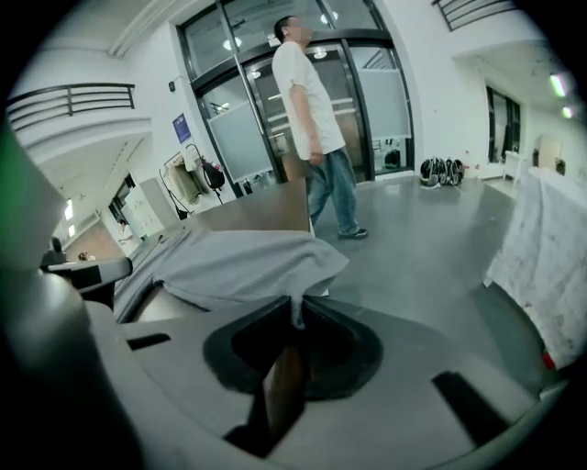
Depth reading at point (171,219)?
241 centimeters
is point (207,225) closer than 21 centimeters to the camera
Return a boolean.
False
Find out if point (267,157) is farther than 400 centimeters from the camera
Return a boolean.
False
